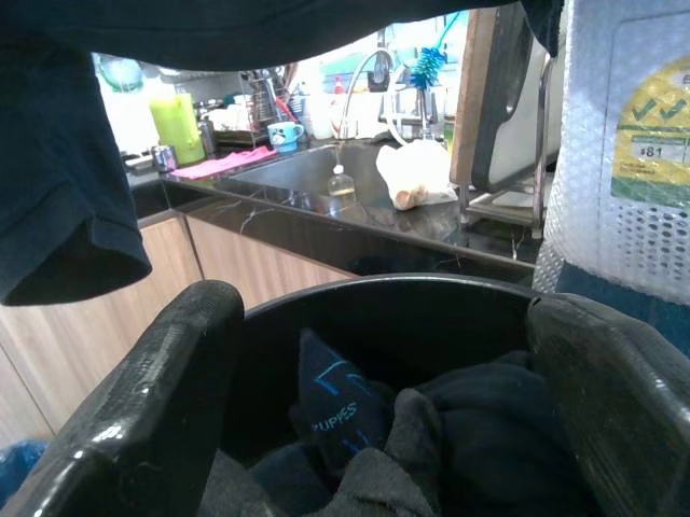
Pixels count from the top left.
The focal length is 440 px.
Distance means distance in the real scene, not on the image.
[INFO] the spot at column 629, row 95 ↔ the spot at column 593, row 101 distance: 2 centimeters
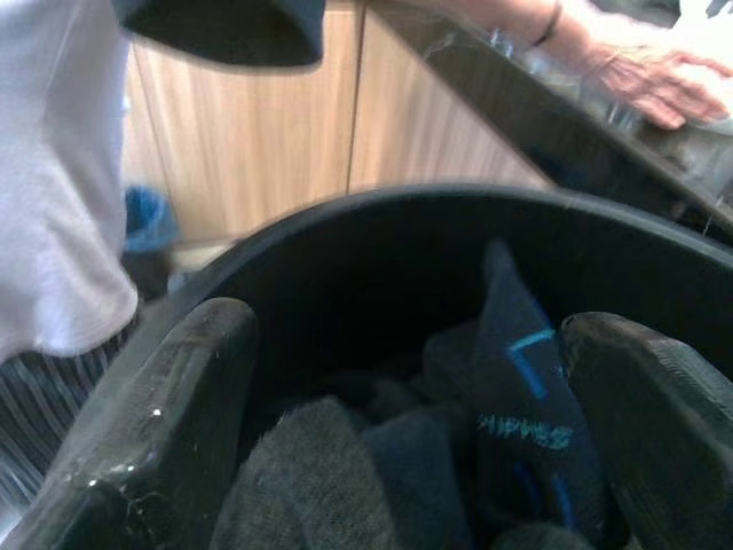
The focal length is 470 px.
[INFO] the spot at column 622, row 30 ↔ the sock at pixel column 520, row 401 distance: 49 centimeters
